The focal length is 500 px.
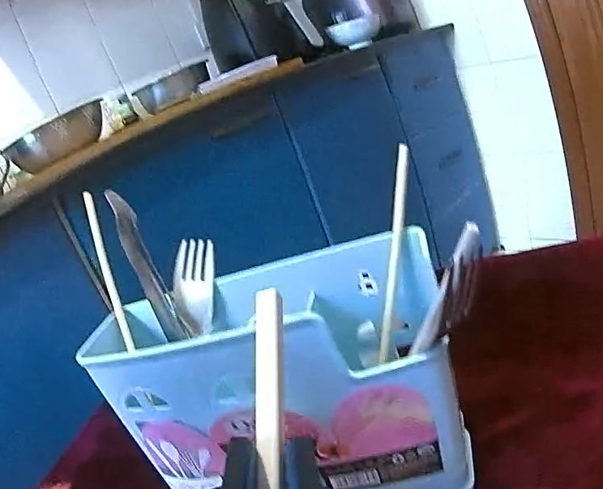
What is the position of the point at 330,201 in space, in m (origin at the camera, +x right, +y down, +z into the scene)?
(0.061, -0.091, 1.061)

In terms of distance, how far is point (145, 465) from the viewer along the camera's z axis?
0.360 metres

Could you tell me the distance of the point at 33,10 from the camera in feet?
3.484

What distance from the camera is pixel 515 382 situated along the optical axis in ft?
1.027

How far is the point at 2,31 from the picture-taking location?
1010 mm

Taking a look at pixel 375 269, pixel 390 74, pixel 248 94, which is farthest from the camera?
pixel 390 74

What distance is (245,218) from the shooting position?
905mm

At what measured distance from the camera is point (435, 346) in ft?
0.690

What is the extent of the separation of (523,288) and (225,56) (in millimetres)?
1062

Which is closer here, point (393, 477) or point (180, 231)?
point (393, 477)

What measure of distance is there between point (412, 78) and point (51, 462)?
48.21 inches

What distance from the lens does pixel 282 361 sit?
131 millimetres

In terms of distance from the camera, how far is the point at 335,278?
266 millimetres

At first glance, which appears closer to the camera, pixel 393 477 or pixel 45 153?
pixel 393 477

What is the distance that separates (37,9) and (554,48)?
1392 millimetres

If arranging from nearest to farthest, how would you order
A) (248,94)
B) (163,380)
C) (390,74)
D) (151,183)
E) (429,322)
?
(429,322) < (163,380) < (151,183) < (248,94) < (390,74)

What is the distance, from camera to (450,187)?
141.8 centimetres

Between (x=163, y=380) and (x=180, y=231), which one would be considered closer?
(x=163, y=380)

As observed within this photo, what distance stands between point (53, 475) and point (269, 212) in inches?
25.41

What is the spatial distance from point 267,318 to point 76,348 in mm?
648

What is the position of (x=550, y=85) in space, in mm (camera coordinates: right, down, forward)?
(727, -490, 1282)

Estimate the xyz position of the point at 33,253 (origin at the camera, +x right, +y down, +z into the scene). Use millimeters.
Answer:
(-380, 1, 638)

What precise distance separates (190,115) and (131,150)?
0.125 metres
